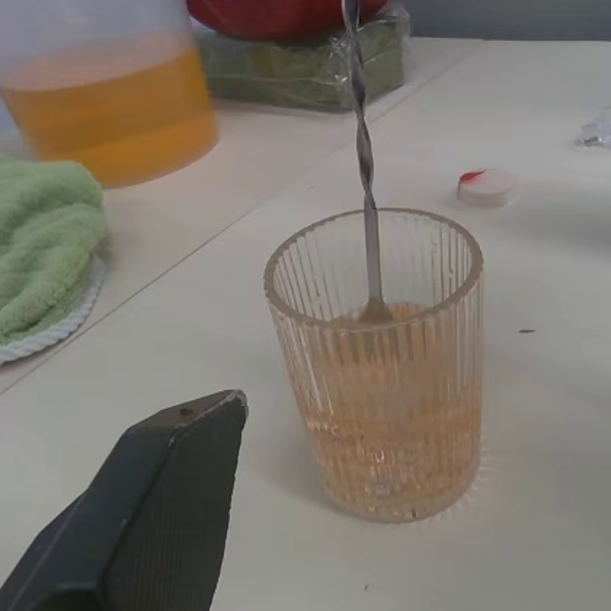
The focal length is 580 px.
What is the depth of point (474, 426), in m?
0.220
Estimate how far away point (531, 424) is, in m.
0.240
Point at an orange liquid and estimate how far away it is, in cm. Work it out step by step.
Location: (122, 108)
Edges: (24, 136), (205, 91)
Size in pixels = √((205 − 24)² + (136 − 91)²) = 187 px
Actual size ≈ 14.7 cm
Distance = focal length × actual size ÷ size in pixels = 580 × 14.7 ÷ 187 = 45.6 cm
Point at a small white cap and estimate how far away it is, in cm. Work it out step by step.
Location: (482, 188)
Edges: (458, 188), (515, 188)
Size in pixels = 515 − 458 = 57 px
Actual size ≈ 3.8 cm
Distance = focal length × actual size ÷ size in pixels = 580 × 3.8 ÷ 57 = 38.7 cm
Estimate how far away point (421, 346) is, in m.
0.171
